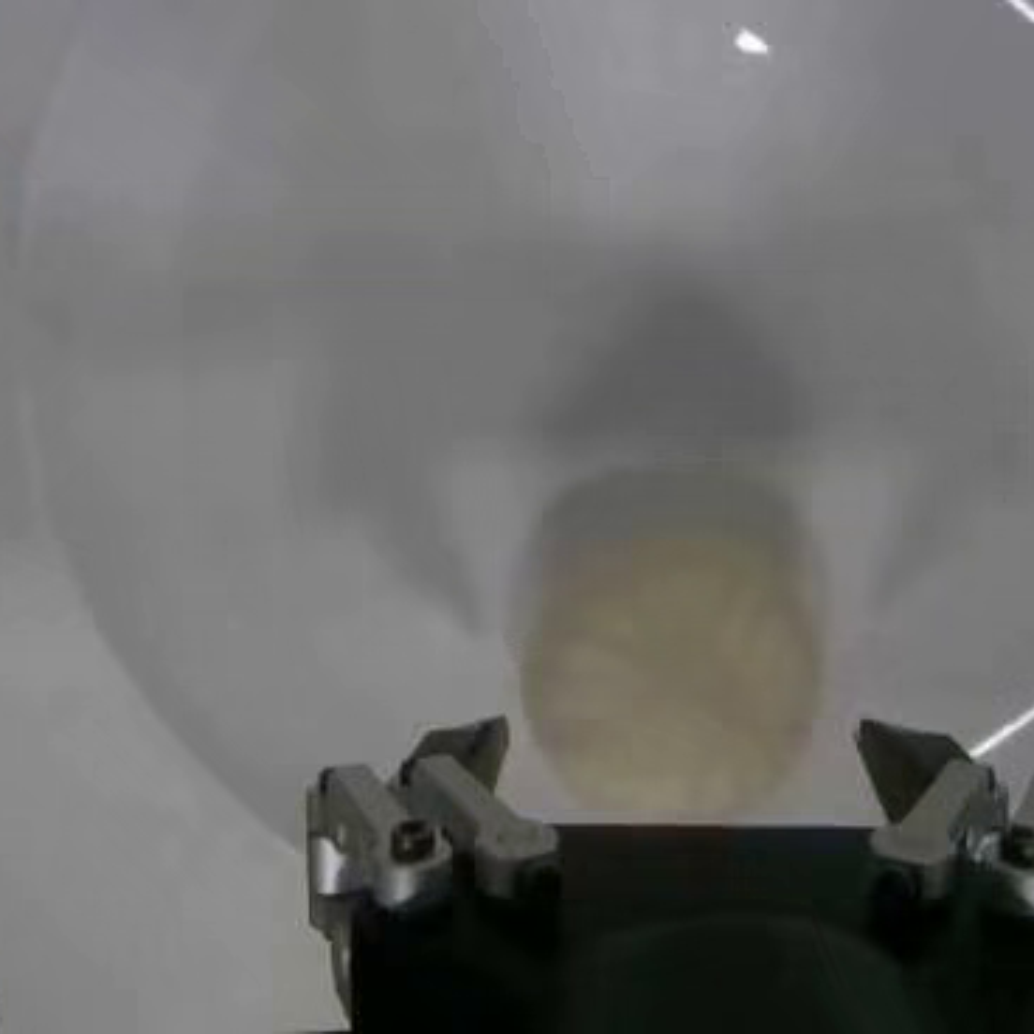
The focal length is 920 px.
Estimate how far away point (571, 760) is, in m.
0.26
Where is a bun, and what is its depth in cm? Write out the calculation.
Pixel: (670, 644)
Endpoints: (524, 675), (816, 675)
Apparent span = 816 - 524 = 292 px
Physical span ≈ 8.5 cm
Distance = focal length * physical span / apparent span = 920 * 8.5 / 292 = 26.8 cm
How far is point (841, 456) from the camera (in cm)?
26.9
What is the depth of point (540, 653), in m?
0.26
